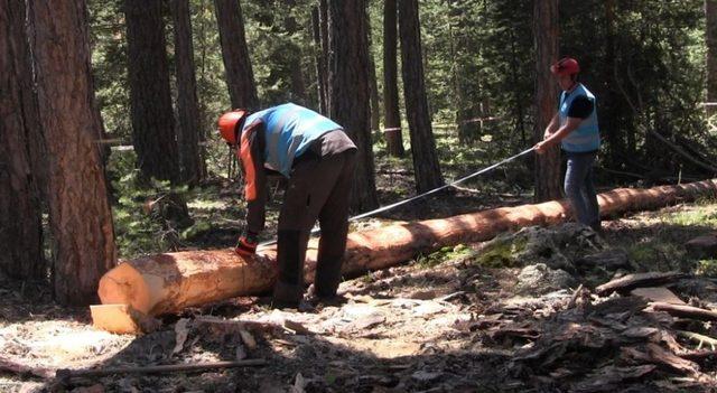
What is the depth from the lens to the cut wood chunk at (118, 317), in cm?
501.2
